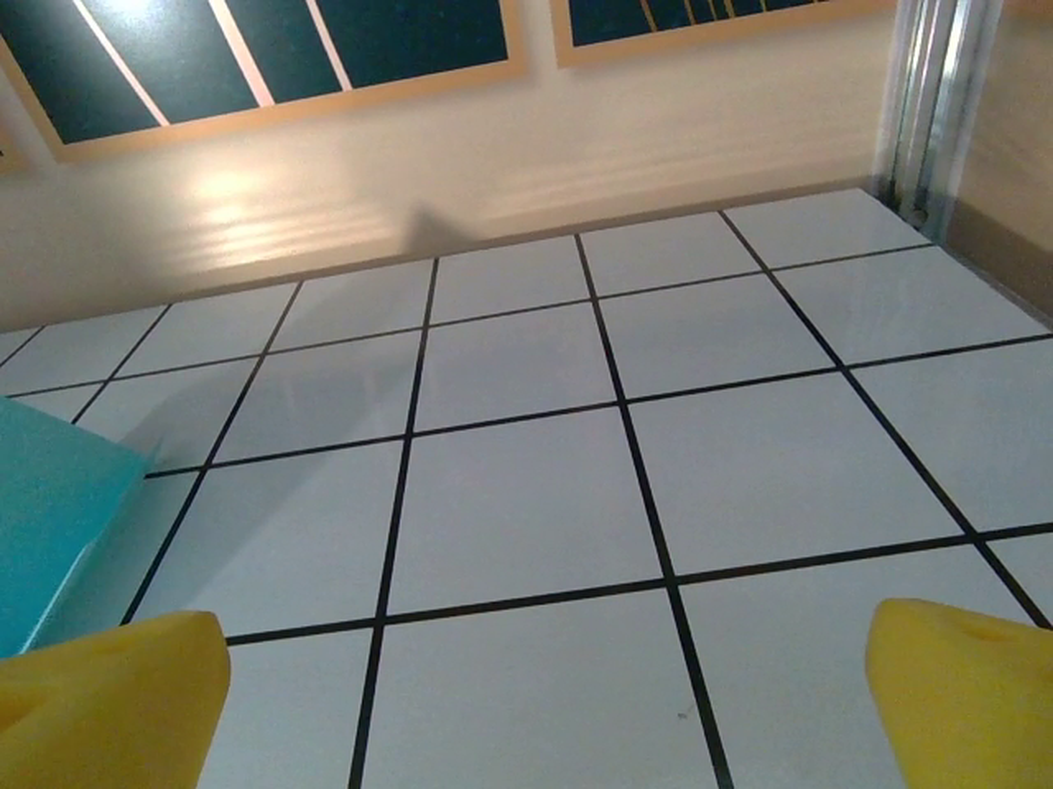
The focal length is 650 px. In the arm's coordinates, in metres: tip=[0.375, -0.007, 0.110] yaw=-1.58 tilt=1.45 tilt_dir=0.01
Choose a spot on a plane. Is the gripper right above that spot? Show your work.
Plane: pixel (50, 493)
Going straight down, the gripper lands: below the image
Error right in the image ≈ -0.212 m
Error up in the image ≈ 0.140 m
Image right, in the arm's axes = (cos(yaw), sin(yaw)) = (cos(-1.58), sin(-1.58)) = (-0.009, -1.000)
Image up, in the arm's axes = (-sin(yaw), cos(yaw)) = (1.000, -0.009)
Move = error right × image right + error up × image up = -0.212 × (-0.009, -1.000) + 0.140 × (1.000, -0.009) = (0.142, 0.211) m
New position = tip + move = (0.375, -0.007) + (0.142, 0.211) = (0.517, 0.204) m
Length of the move = √(0.142² + 0.211²) = 0.254 m
Lined up (within 0.02 m)? 0.254 ≥ 0.02, so no
